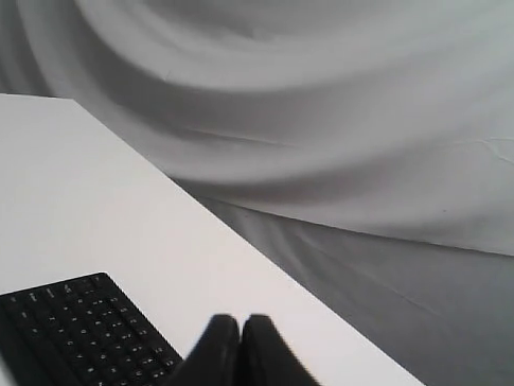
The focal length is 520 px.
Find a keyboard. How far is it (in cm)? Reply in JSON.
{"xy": [87, 360], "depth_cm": 49.1}
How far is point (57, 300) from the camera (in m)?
0.548
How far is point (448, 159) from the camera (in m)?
1.125
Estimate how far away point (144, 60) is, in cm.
159.5
